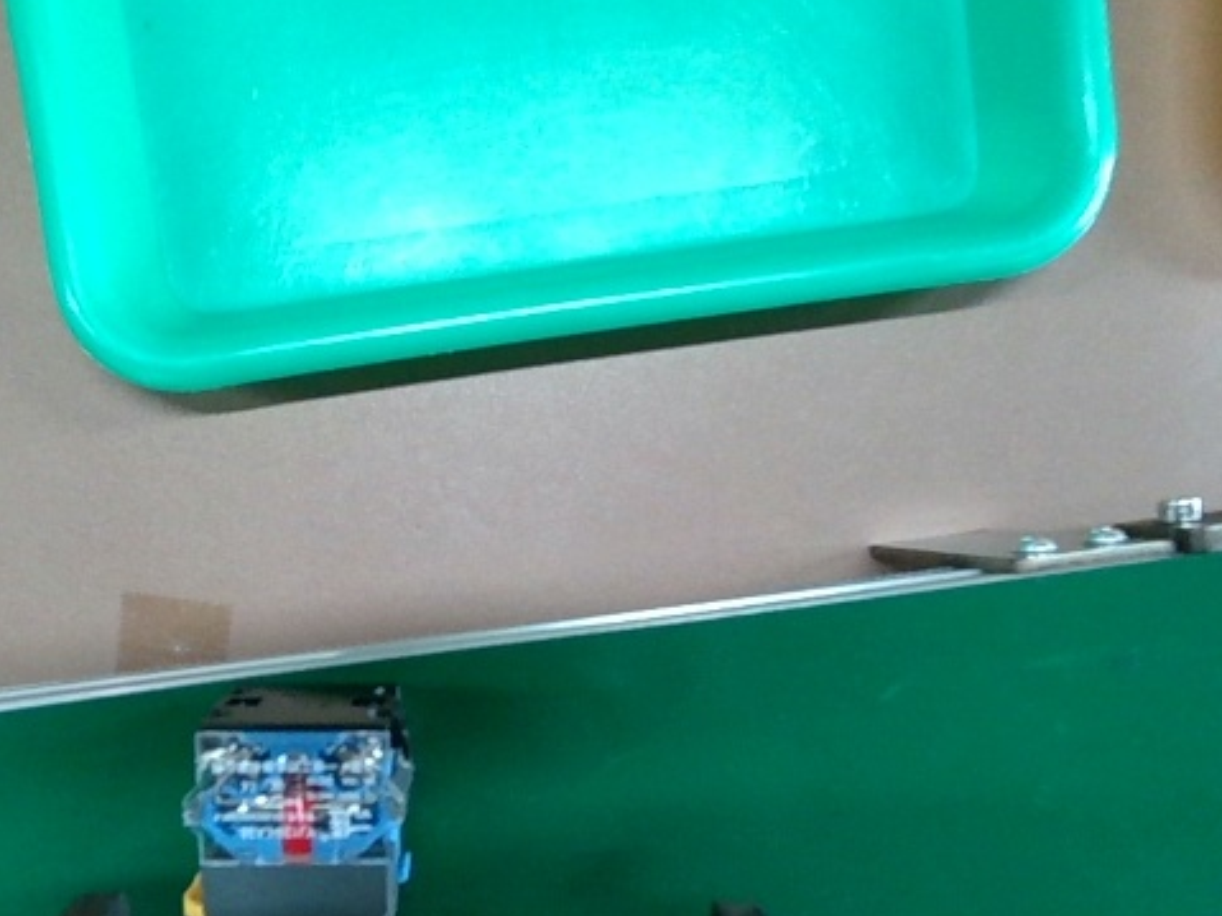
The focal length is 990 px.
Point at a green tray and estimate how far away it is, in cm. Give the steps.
Location: (565, 156)
Edge pixels: (36, 172), (1111, 172)
Size in the image = 1111 - 36 = 1075 px
True size: about 25.3 cm
Distance = focal length * true size / size in the image = 990 * 25.3 / 1075 = 23.3 cm
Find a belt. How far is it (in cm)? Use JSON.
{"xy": [899, 792], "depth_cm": 19.6}
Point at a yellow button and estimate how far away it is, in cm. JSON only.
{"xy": [299, 912], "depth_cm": 15.1}
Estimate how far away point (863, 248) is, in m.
0.239
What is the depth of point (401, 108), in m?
0.252
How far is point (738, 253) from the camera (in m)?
0.246
